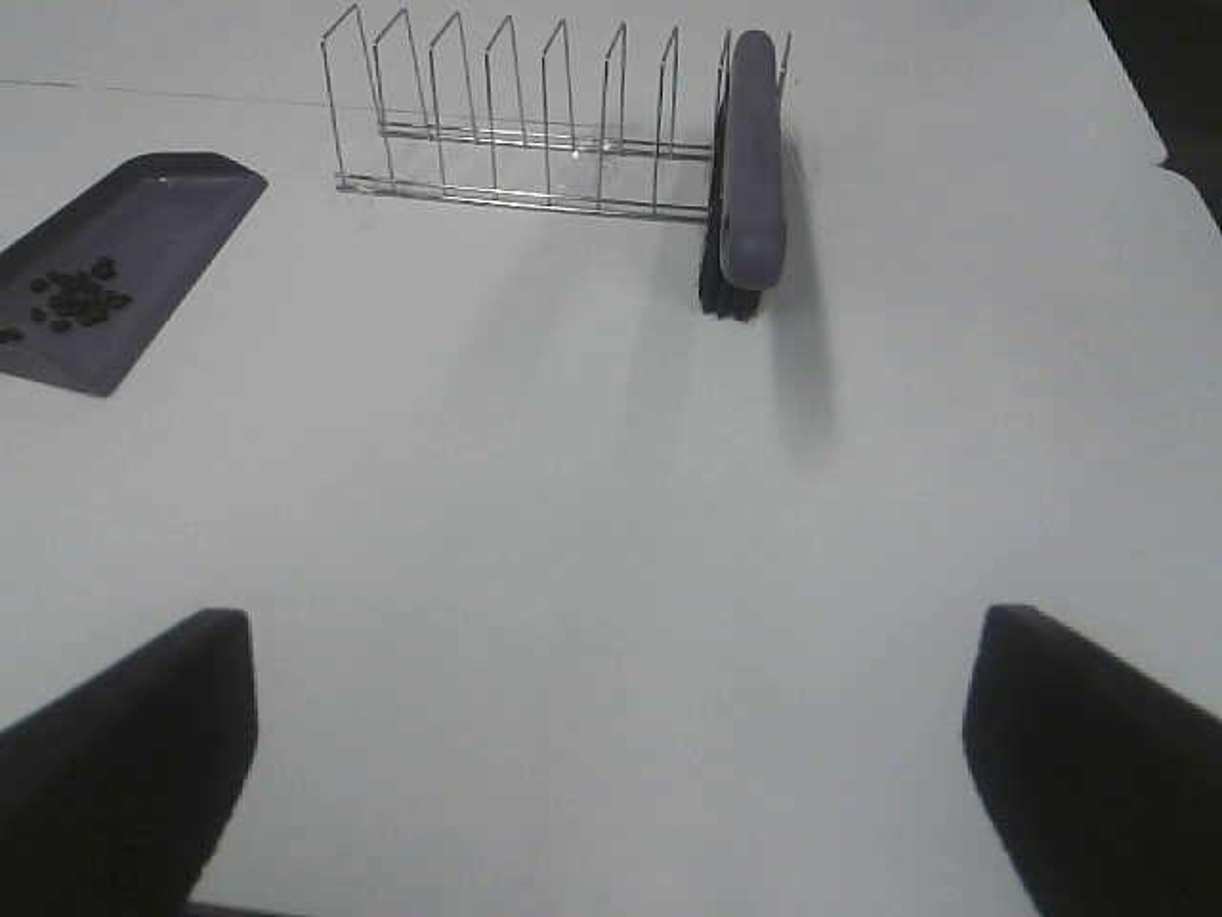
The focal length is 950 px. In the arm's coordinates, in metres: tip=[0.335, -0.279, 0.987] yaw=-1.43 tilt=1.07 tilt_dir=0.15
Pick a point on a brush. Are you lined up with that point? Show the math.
Brush: at (749, 163)
Going straight down, the gripper lands: below the picture
Error right in the picture ≈ 0.069 m
Error up in the picture ≈ 0.334 m
Picture right, in the arm's axes = (cos(yaw), sin(yaw)) = (cos(-1.43), sin(-1.43)) = (0.140, -0.990)
Picture up, in the arm's axes = (-sin(yaw), cos(yaw)) = (0.990, 0.140)
Move = error right · picture right + error up · picture up = 0.069 · (0.140, -0.990) + 0.334 · (0.990, 0.140) = (0.340, -0.022) m
Target = tip + move = (0.335, -0.279) + (0.340, -0.022) = (0.675, -0.301) m
Length of the move = √(0.340² + (-0.022)²) = 0.341 m
Lined up (within 0.02 m)? 0.341 ≥ 0.02, so no
